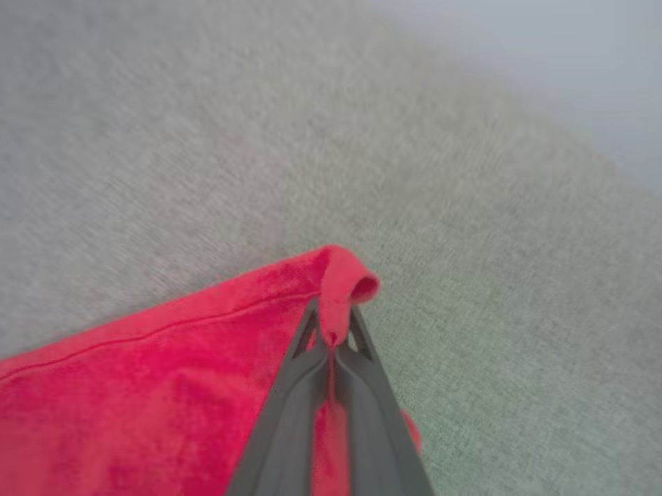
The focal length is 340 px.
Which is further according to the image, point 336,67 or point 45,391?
point 336,67

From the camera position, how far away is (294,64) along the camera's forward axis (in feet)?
0.62

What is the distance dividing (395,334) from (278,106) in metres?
0.13

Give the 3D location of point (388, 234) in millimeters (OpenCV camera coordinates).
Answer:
(29, -7, 173)

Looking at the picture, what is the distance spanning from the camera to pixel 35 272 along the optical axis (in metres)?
0.16

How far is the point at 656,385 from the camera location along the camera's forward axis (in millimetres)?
172

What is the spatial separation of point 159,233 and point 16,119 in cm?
10.1

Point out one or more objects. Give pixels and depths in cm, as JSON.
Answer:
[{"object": "garment", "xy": [112, 399], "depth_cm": 14.2}]

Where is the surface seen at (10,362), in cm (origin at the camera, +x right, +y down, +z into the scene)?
(-14.3, 5.1, 14.5)

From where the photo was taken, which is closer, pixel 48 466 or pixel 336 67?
pixel 48 466

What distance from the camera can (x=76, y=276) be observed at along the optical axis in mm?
158

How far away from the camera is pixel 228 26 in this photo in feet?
0.63

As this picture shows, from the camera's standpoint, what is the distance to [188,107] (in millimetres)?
178

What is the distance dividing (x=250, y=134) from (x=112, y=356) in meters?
0.12

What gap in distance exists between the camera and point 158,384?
0.14 m

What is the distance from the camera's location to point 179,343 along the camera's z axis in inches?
5.79

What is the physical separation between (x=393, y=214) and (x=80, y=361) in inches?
6.29
